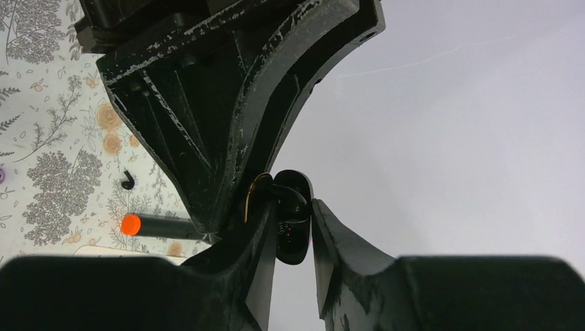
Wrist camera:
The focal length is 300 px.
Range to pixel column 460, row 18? around 24.7 inches
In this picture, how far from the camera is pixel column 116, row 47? around 4.3 inches
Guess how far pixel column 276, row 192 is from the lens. around 5.6 inches
